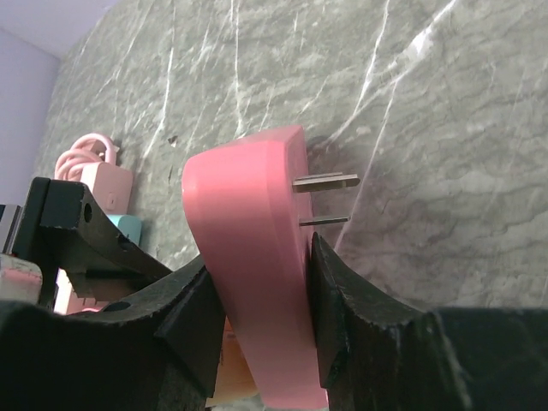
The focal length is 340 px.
### What's the distance to the pink rounded plug at (249, 215) from the camera position, in cm? Just the number.
8.9

### Under 24 cm from the camera, the surface at (72, 156)?
no

### How far apart are the surface at (521, 75) and the surface at (372, 253) in real space, point to point, in cm? Just the number.
10.6

